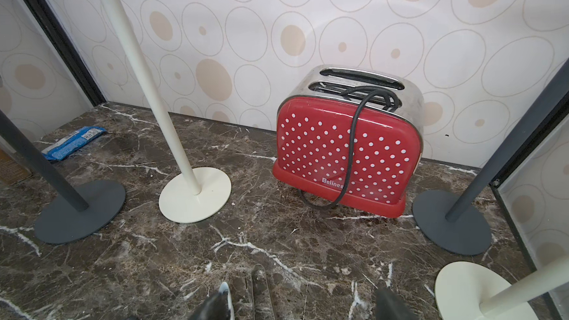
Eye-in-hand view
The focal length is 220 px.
> How far must the fingertips go to be at the cream-white rack pole at (194,195)? A rough figure will do.
Right now, the cream-white rack pole at (194,195) is 41 centimeters from the gripper tips.
